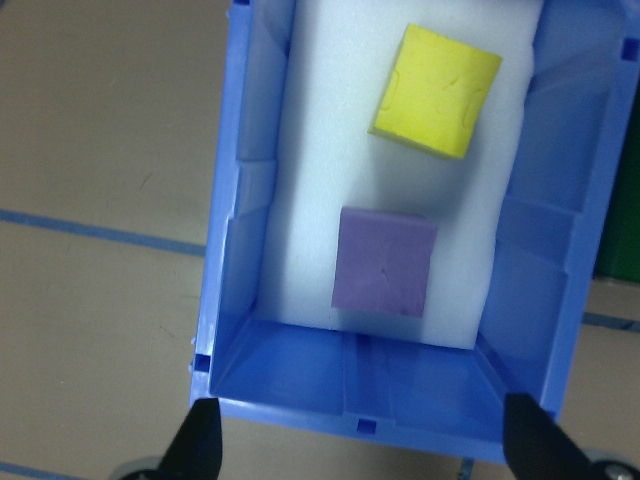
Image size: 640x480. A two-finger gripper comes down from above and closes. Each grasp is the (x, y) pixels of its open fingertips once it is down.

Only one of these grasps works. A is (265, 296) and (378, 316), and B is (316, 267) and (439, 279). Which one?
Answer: B

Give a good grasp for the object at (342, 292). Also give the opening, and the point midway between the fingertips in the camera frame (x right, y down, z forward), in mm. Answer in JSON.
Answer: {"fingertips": [[321, 251], [438, 263]], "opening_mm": 80, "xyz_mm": [38, 12, 317]}

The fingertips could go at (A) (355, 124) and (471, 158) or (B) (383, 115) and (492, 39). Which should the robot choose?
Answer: A

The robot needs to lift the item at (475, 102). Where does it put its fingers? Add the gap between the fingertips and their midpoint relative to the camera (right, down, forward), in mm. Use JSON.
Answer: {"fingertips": [[370, 80], [485, 121]], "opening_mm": 79, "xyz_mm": [68, -91, 301]}

